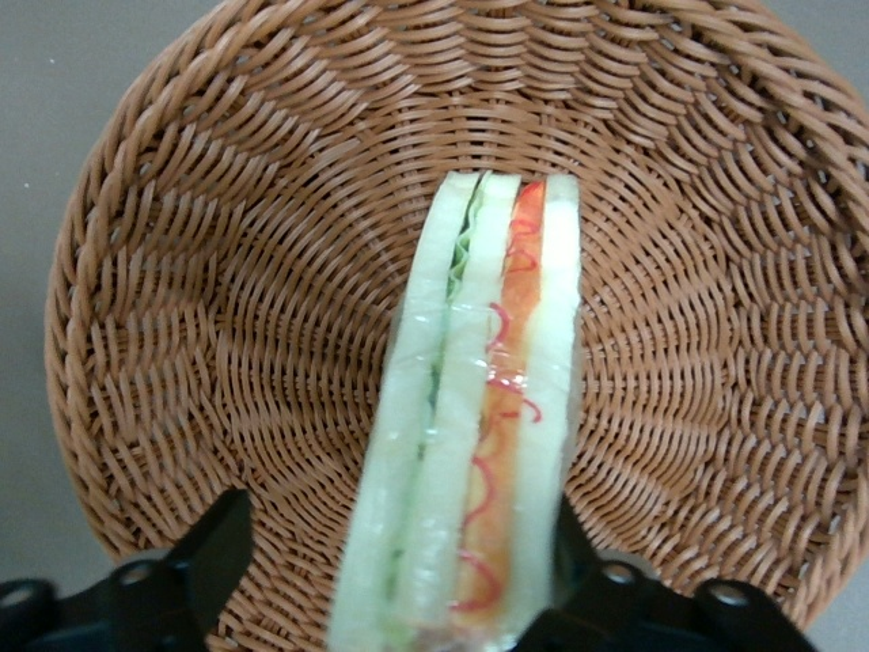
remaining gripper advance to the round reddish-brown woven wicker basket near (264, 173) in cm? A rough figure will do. 5 cm.
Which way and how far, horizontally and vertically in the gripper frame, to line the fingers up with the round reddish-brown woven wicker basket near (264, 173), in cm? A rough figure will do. Left 5 cm and up 11 cm.
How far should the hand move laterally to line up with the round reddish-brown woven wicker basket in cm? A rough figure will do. Left 5 cm.
